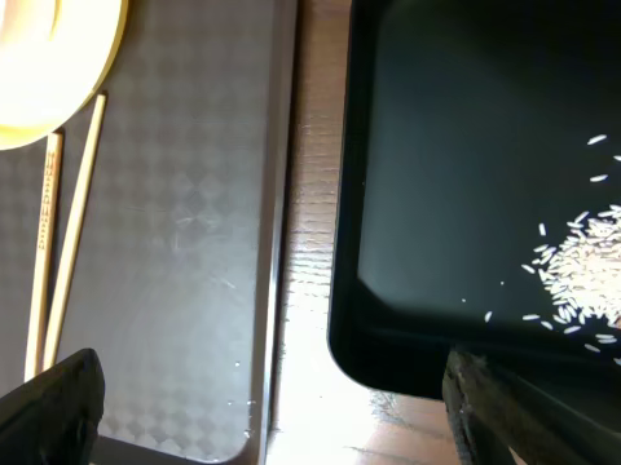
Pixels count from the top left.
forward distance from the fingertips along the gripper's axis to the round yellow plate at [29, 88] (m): 0.178
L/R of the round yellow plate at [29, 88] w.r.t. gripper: left
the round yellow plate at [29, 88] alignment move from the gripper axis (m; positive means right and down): (-0.137, -0.046)
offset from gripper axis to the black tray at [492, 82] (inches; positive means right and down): (+3.9, -2.1)
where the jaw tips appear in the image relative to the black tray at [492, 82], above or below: below
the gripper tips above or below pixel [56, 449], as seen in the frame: above
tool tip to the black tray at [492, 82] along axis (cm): 12.5
